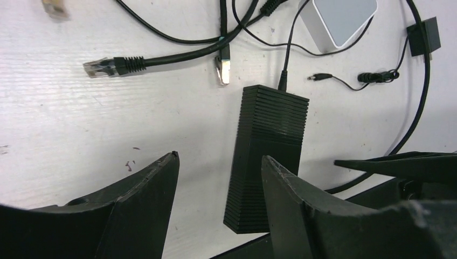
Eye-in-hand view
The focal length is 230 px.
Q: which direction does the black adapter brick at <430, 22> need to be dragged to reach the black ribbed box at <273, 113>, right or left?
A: left
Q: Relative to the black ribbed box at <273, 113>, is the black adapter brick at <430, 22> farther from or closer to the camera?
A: farther
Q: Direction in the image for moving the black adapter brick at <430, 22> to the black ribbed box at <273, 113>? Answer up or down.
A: down
